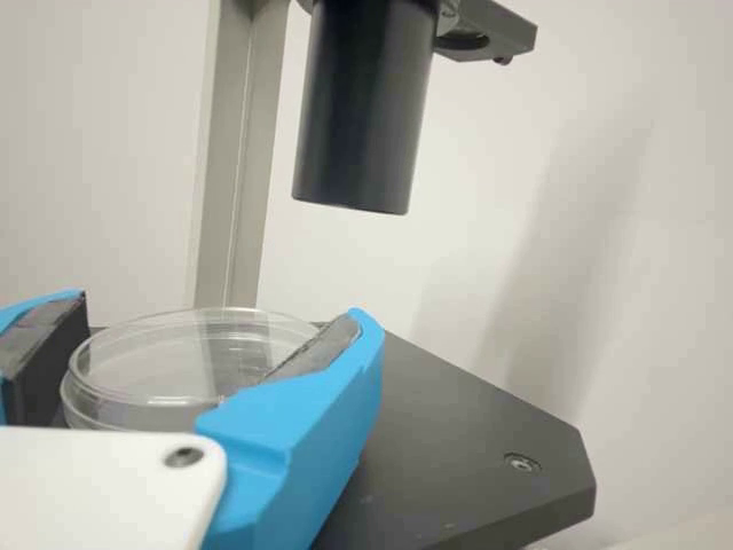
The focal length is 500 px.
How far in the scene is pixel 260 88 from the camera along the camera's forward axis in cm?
27.3

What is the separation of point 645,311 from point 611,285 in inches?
0.85

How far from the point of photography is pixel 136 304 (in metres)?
0.734

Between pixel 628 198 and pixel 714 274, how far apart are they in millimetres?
55

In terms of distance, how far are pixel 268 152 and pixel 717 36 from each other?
8.90 inches

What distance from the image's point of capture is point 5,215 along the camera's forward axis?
84.0 cm

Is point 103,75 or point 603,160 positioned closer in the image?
point 603,160

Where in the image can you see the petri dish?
[148, 369]

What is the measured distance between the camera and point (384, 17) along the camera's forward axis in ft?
0.471

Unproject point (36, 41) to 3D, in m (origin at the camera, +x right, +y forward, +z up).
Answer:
(-0.503, 0.766, 0.353)

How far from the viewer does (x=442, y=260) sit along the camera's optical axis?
1.274 ft

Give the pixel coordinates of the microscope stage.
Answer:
[458, 441]

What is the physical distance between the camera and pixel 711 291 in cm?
23.6

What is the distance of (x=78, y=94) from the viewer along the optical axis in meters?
0.796

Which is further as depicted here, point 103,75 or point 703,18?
point 103,75

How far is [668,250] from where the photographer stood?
0.249 m

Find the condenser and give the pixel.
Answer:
[361,102]

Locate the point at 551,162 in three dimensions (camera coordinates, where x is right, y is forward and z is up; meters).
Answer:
(0.112, 0.305, 0.068)

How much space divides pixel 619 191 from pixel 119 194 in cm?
79.1
